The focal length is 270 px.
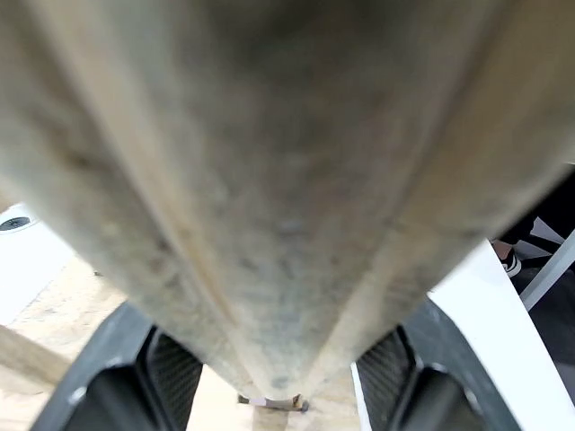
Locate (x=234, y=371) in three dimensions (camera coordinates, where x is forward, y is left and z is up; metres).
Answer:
(0.075, 0.015, -0.039)

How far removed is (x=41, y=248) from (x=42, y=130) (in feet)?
1.12

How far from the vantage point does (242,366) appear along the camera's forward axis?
0.07 m

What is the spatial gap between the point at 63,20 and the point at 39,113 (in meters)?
0.01

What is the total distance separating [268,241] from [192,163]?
1.6cm

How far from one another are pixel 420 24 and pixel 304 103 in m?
0.01

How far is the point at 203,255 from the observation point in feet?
0.16

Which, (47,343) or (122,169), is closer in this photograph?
(122,169)

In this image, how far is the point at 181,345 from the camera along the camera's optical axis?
6.6 cm

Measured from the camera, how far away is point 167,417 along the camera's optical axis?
0.205 ft

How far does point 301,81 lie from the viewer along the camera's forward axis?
3.2 centimetres

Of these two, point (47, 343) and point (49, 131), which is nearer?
point (49, 131)

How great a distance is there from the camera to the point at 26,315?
221 millimetres

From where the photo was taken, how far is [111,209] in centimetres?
4.2

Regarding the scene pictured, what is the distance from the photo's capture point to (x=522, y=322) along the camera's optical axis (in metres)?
0.26

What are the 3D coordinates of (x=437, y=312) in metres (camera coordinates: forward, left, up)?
(0.061, -0.034, -0.018)

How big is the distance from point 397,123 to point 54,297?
1.003ft

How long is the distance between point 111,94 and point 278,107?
0.02 metres

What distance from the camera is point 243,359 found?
0.07 meters

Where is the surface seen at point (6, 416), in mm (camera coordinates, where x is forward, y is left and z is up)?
(157, 169, -112)
